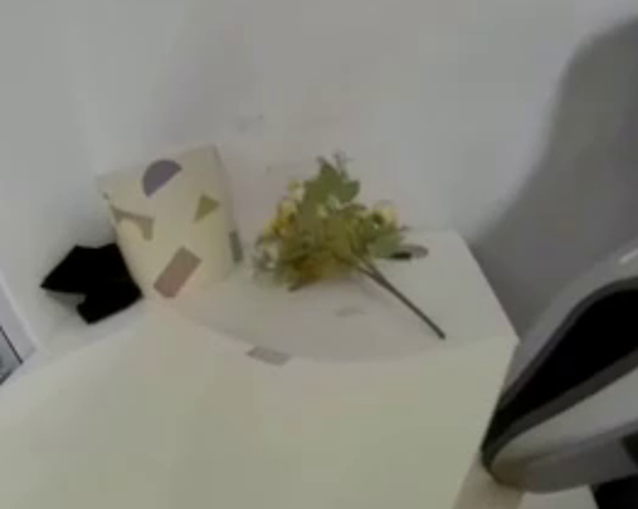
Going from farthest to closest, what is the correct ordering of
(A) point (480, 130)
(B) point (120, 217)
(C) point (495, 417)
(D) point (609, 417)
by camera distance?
1. (A) point (480, 130)
2. (B) point (120, 217)
3. (C) point (495, 417)
4. (D) point (609, 417)

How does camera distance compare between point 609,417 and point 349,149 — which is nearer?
point 609,417

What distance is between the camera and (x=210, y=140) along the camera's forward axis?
595mm

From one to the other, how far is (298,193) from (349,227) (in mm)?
78

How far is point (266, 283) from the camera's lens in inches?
19.22

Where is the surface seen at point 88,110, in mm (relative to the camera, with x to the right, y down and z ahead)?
(-383, -262, 593)

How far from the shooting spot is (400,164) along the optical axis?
575mm

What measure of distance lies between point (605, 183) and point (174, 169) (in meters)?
0.651

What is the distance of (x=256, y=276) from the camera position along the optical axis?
1.635 ft

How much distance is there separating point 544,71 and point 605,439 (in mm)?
590

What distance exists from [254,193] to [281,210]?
0.434ft

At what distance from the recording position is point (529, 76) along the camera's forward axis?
1.666 feet

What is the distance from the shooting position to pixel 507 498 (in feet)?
0.358

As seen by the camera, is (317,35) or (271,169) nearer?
(317,35)

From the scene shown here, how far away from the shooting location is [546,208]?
0.563 m

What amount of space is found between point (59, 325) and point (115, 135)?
32.4 cm

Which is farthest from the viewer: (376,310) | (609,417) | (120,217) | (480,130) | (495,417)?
(480,130)

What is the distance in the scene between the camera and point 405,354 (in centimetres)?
29.9

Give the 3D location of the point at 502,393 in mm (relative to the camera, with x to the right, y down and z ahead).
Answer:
(77, 54, 133)

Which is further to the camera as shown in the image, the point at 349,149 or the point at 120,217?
the point at 349,149

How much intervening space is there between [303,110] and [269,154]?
84mm

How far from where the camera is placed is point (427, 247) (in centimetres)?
53.7

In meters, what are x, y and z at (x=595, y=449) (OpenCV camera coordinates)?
(0.086, 0.055, 0.084)
